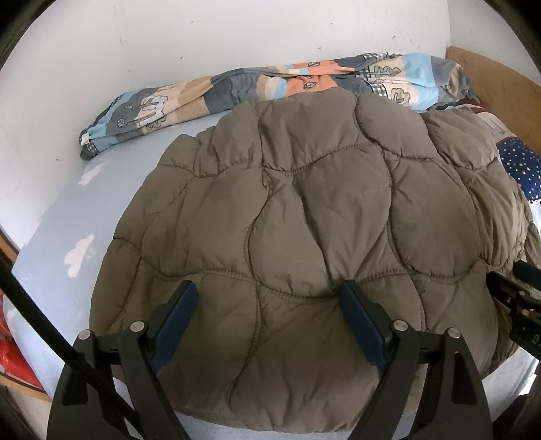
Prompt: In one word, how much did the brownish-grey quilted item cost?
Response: Unknown

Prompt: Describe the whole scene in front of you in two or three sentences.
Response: A large brownish-grey quilted, padded item is spread over a pale surface, filling most of the view. Behind it lies a rumpled multicoloured patterned fabric in blue, orange and beige, against a white wall. Black gripper parts reach in from the bottom and the right side.

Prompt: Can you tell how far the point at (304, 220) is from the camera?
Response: That's 12.8 cm.

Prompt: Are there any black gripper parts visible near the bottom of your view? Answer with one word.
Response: Yes

